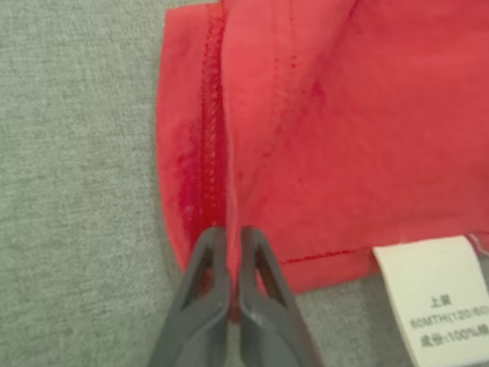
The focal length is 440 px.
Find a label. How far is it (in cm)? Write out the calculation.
Position in the image: (452, 325)
Endpoints: (421, 241), (467, 365)
Size in the image = √((467 − 421)² + (365 − 241)²) = 132 px
Physical size ≈ 3.2 cm
Depth = focal length × physical size / size in the image = 440 × 3.2 / 132 = 10.7 cm
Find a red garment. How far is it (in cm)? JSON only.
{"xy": [459, 70], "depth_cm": 14.4}
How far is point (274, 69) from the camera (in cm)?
12.1
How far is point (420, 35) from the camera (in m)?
0.150
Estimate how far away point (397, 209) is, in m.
0.124
